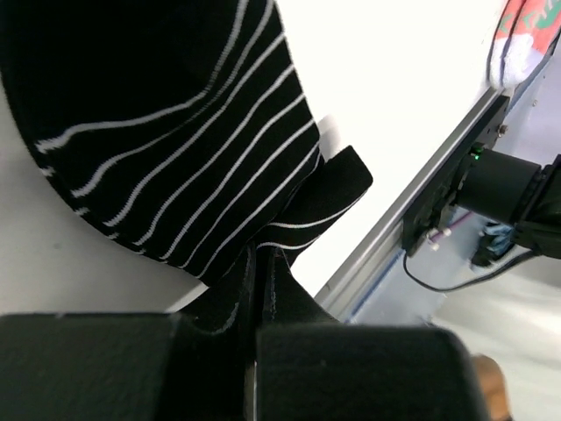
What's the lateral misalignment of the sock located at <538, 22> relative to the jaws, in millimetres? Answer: right by 215
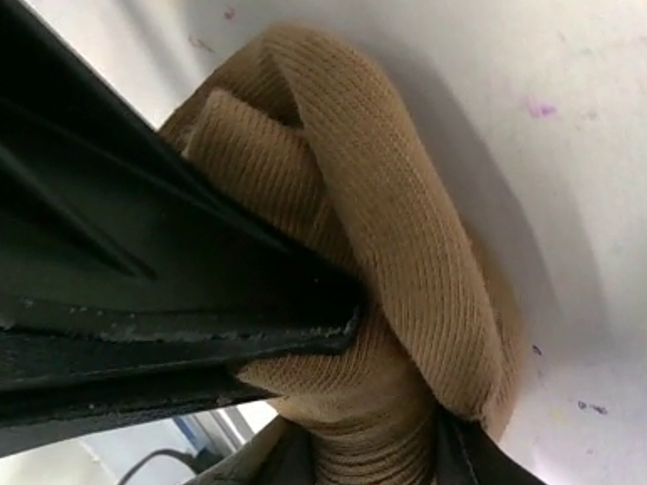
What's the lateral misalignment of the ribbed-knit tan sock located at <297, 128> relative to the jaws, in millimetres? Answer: left by 11
